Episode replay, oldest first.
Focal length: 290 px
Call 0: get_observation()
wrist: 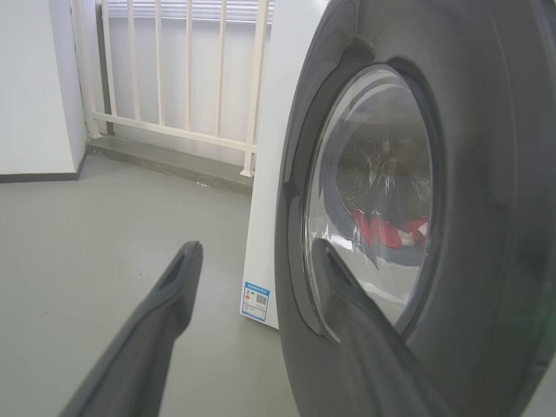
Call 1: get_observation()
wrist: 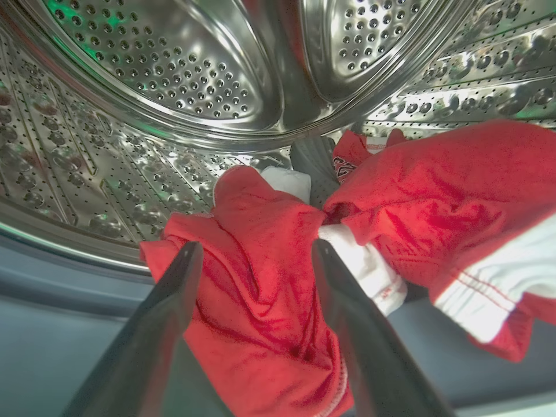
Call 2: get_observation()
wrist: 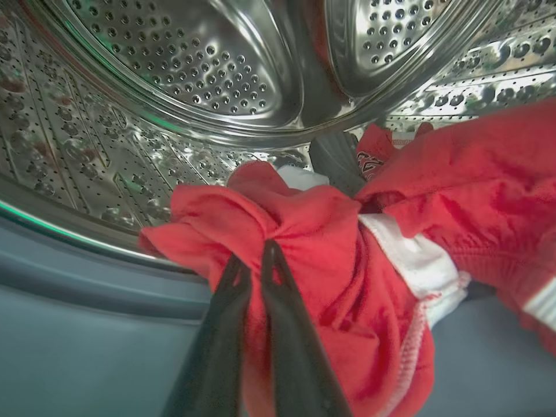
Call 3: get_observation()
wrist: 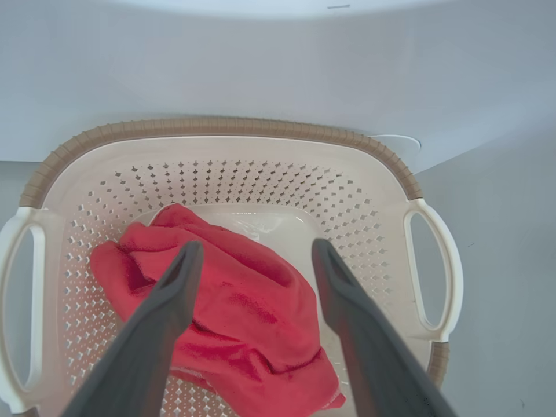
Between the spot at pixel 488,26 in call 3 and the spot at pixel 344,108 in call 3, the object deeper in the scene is the spot at pixel 344,108 in call 3.
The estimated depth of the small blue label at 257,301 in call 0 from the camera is 0.7 m.
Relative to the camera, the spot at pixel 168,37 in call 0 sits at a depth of 1.3 m.
